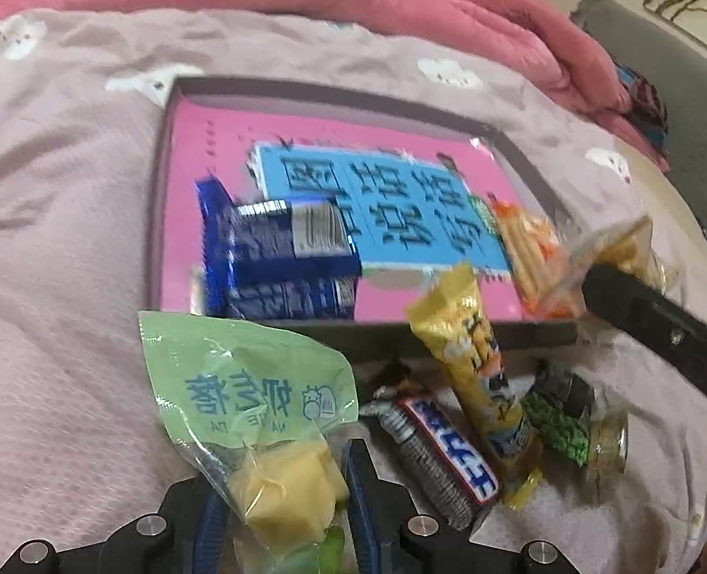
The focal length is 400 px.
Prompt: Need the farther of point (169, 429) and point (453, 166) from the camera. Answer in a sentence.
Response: I'd go with point (453, 166).

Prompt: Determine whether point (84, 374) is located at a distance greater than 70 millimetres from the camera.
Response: yes

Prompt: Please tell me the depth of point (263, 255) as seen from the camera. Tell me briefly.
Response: Close to 153 millimetres.

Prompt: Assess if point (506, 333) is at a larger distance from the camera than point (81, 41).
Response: no

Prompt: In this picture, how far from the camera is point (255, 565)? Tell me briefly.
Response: Estimated at 82 millimetres.

